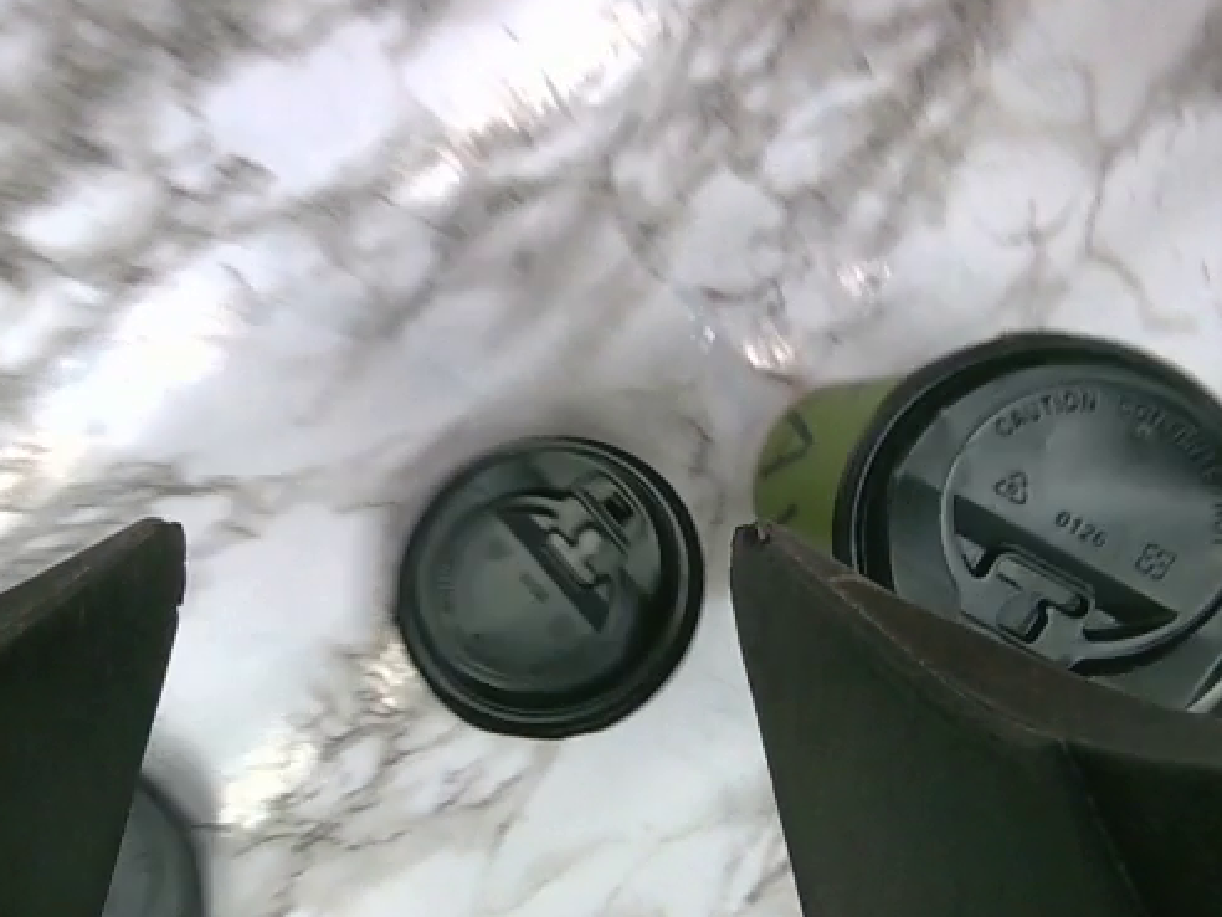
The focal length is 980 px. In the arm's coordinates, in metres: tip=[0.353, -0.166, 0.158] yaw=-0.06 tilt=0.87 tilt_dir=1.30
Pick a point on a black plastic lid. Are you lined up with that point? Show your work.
Black plastic lid: pixel (1049, 490)
Going straight down, the gripper lands at: (361, 466)
Gap right in the picture ≈ 0.130 m
Gap up in the picture ≈ 0.001 m
Picture right, in the arm's axes = (cos(yaw), sin(yaw)) = (cos(-0.06), sin(-0.06)) = (0.998, -0.060)
Picture up, in the arm's axes = (-sin(yaw), cos(yaw)) = (0.060, 0.998)
Move = gap right · picture right + gap up · picture up = 0.130 · (0.998, -0.060) + 0.001 · (0.060, 0.998) = (0.130, -0.007) m
Goal = tip + move = (0.353, -0.166) + (0.130, -0.007) = (0.483, -0.173) m
Length of the move = √(0.130² + (-0.007)²) = 0.130 m
Lined up (within 0.02 m)? 0.130 ≥ 0.02, so no
